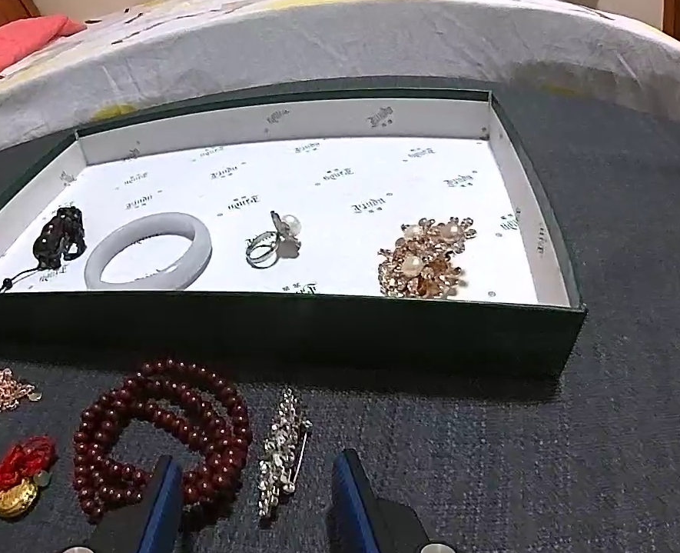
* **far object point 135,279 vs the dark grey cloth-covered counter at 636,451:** point 135,279
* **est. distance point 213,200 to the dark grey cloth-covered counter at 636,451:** 9.9 in
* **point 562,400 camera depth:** 6.0 in
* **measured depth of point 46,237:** 9.5 in
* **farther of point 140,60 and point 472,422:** point 140,60
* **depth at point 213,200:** 10.8 in
